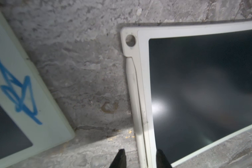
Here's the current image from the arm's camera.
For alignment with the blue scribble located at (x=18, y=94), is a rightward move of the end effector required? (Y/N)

N

